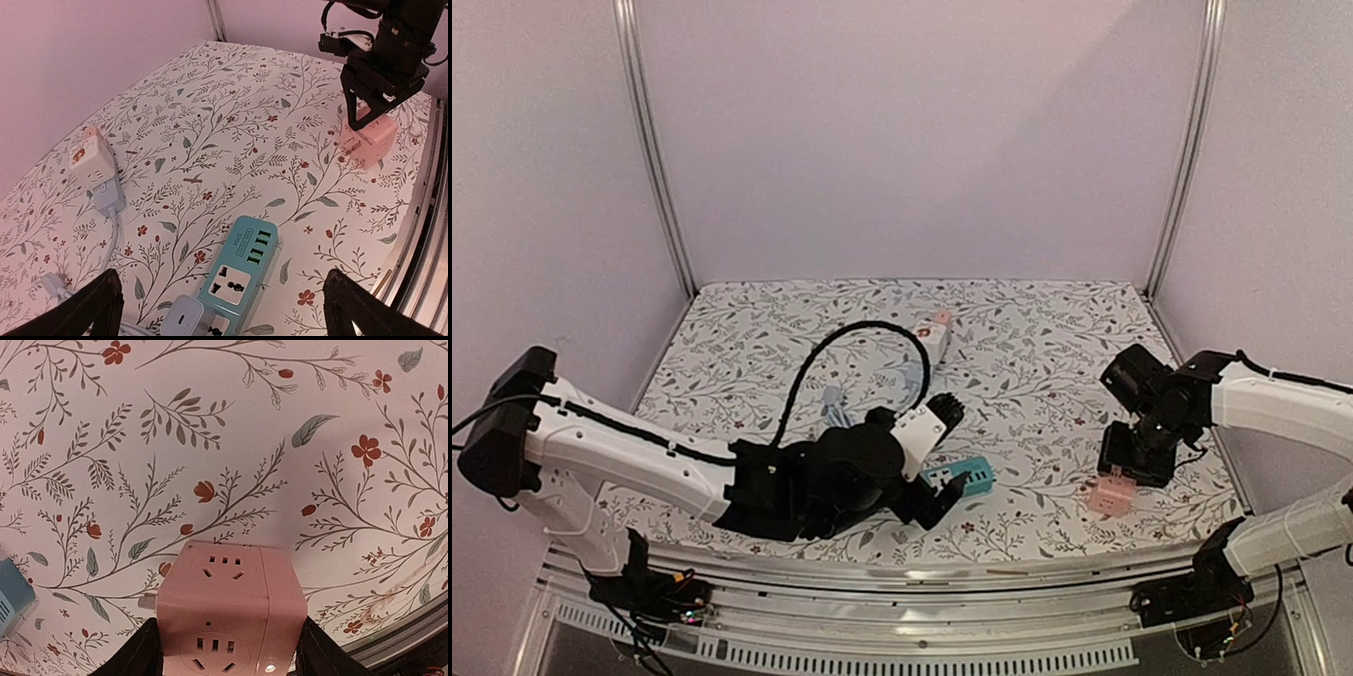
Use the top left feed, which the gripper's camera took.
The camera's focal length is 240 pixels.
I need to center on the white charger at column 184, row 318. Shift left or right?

left

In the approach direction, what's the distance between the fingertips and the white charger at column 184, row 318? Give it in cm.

3.4 centimeters

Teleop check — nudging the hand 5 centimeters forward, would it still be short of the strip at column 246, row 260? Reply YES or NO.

YES

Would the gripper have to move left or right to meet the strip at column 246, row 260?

right

